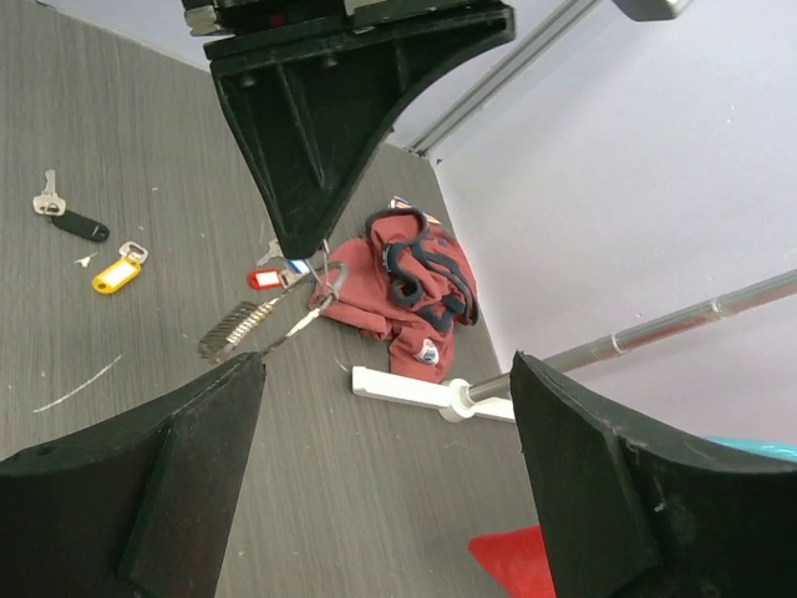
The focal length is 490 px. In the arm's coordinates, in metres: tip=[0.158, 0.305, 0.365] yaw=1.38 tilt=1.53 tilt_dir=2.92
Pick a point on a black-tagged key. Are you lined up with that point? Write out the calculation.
Black-tagged key: pixel (70, 221)
Spot straight below the gripper: (81, 542)
Error right in the image ≈ -0.105 m
Error up in the image ≈ 0.259 m
Image right, in the arm's axes = (cos(yaw), sin(yaw)) = (cos(1.38), sin(1.38)) = (0.190, 0.982)
Image up, in the arm's axes = (-sin(yaw), cos(yaw)) = (-0.982, 0.190)
Move = error right · image right + error up · image up = -0.105 · (0.190, 0.982) + 0.259 · (-0.982, 0.190) = (-0.274, -0.054) m
Goal = tip + move = (0.158, 0.305) + (-0.274, -0.054) = (-0.116, 0.251) m
Distance to move = √((-0.274)² + (-0.054)²) = 0.279 m
Lined up (within 0.02 m)? 0.279 ≥ 0.02, so no
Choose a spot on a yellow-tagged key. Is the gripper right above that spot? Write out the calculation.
Yellow-tagged key: pixel (126, 268)
Spot straight below the gripper: (81, 542)
Error right in the image ≈ -0.046 m, ignoring height (the point only appears right of the landing spot because of the viewpoint)
Error up in the image ≈ 0.233 m
Image right, in the arm's axes = (cos(yaw), sin(yaw)) = (cos(1.38), sin(1.38)) = (0.190, 0.982)
Image up, in the arm's axes = (-sin(yaw), cos(yaw)) = (-0.982, 0.190)
Move = error right · image right + error up · image up = -0.046 · (0.190, 0.982) + 0.233 · (-0.982, 0.190) = (-0.238, -0.001) m
Goal = tip + move = (0.158, 0.305) + (-0.238, -0.001) = (-0.080, 0.304) m
Distance to move = √((-0.238)² + (-0.001)²) = 0.238 m
Lined up (within 0.02 m)? 0.238 ≥ 0.02, so no
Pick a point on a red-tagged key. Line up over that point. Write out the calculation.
Red-tagged key: pixel (262, 279)
Spot straight below the gripper: (81, 542)
Error right in the image ≈ 0.089 m
Error up in the image ≈ 0.291 m
Image right, in the arm's axes = (cos(yaw), sin(yaw)) = (cos(1.38), sin(1.38)) = (0.190, 0.982)
Image up, in the arm's axes = (-sin(yaw), cos(yaw)) = (-0.982, 0.190)
Move = error right · image right + error up · image up = 0.089 · (0.190, 0.982) + 0.291 · (-0.982, 0.190) = (-0.269, 0.143) m
Goal = tip + move = (0.158, 0.305) + (-0.269, 0.143) = (-0.111, 0.448) m
Distance to move = √((-0.269)² + 0.143²) = 0.305 m
Already lined up (within 0.02 m)? 0.305 ≥ 0.02, so no
